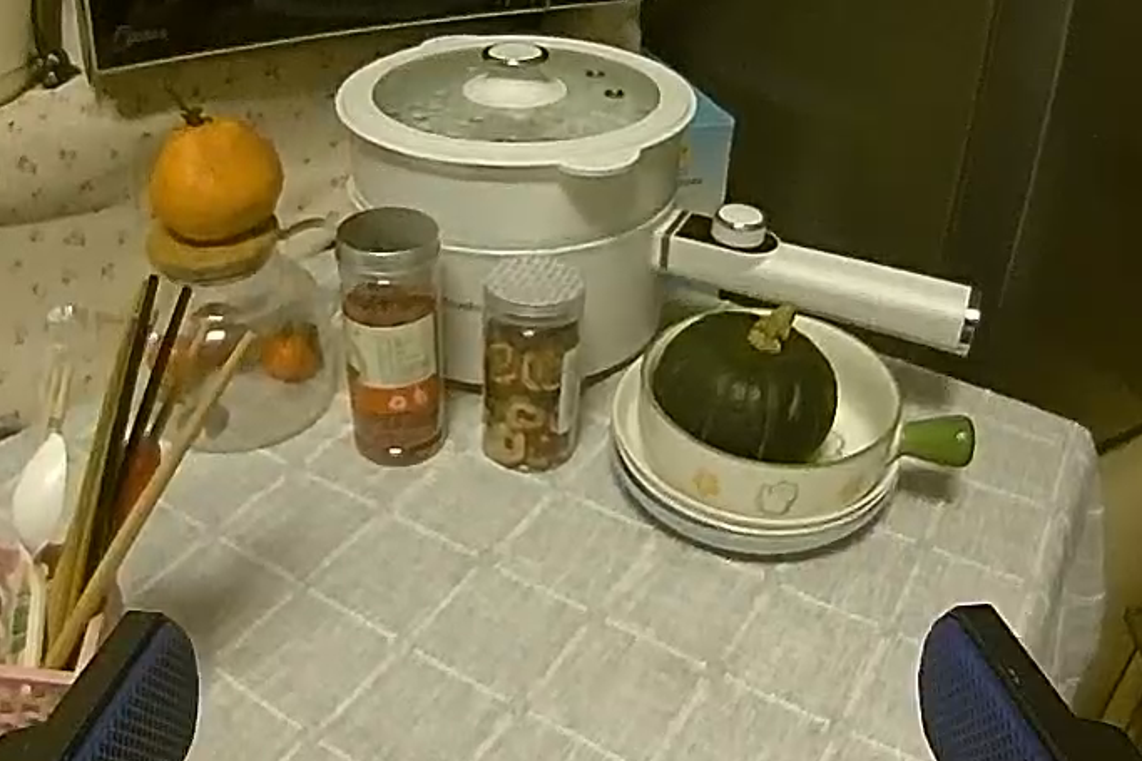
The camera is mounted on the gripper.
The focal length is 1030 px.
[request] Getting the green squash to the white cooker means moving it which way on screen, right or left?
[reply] left
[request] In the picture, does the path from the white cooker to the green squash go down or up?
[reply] down
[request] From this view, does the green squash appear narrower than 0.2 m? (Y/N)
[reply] Y
